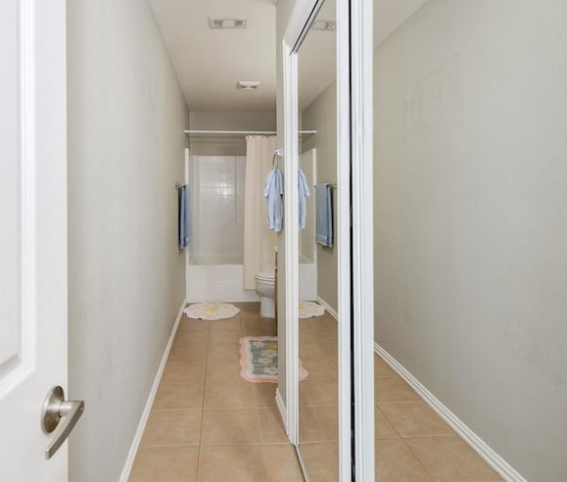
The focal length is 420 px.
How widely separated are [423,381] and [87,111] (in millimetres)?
1254

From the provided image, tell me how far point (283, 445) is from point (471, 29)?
2.02 metres

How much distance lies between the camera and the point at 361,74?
1107 millimetres

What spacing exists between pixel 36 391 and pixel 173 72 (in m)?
3.72

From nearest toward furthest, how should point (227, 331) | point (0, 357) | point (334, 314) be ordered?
point (0, 357) → point (334, 314) → point (227, 331)

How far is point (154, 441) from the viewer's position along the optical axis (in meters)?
2.12

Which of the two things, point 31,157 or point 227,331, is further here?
point 227,331

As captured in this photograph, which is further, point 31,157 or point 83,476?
point 83,476

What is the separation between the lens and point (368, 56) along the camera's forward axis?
1063 millimetres

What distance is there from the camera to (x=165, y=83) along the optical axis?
10.7ft

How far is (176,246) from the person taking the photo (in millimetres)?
4176

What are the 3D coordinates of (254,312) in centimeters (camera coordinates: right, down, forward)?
(-34, 81, 479)

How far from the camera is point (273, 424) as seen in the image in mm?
2329

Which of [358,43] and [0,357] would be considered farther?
[358,43]

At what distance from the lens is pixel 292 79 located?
211 cm

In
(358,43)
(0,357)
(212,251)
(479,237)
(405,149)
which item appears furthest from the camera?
(212,251)

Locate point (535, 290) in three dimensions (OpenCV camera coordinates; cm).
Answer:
(32, 6, 54)

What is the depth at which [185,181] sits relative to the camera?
4888 millimetres

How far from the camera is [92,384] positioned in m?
1.39

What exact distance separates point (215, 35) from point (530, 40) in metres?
3.00

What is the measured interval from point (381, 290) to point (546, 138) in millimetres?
581

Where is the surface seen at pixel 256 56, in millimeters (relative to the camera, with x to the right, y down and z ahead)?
(-232, -1554, 3554)

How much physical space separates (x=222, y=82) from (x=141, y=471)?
360 cm
